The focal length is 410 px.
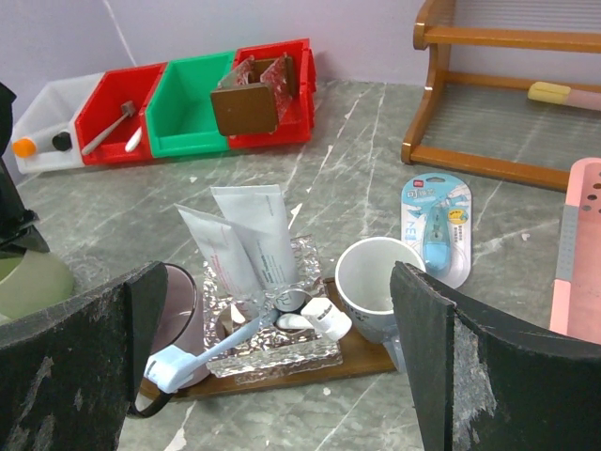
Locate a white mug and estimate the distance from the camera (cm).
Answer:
[376, 277], 35.5 cm

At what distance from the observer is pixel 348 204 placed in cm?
51.4

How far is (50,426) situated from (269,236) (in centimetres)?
22.6

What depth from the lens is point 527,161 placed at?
50.2 cm

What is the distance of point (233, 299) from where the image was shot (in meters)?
0.337

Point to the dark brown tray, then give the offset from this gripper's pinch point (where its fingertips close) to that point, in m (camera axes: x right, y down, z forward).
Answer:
(357, 362), offset (0.060, 0.106, 0.220)

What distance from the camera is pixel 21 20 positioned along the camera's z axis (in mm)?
658

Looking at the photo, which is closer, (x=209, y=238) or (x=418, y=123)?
(x=209, y=238)

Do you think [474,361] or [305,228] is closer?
[474,361]

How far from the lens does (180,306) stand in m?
0.404

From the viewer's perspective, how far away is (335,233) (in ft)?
1.606

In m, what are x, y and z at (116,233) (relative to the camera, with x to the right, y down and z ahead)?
(-0.255, 0.011, 0.560)

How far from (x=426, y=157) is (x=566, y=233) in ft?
0.661

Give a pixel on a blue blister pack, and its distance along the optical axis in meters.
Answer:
(438, 221), 0.450 meters

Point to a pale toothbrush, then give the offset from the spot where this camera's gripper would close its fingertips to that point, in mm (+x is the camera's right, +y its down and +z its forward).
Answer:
[173,367], offset (-64, 64, 83)

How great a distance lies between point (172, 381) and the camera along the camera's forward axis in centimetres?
22.8

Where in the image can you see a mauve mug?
(174, 310)

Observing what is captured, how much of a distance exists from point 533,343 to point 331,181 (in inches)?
18.76

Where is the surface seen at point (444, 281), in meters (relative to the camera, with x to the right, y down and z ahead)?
(0.147, 0.057, 0.420)

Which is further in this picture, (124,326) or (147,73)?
(147,73)

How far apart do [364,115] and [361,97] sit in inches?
1.82

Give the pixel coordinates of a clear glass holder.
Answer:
[272,329]

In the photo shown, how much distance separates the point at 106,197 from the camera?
0.611 m
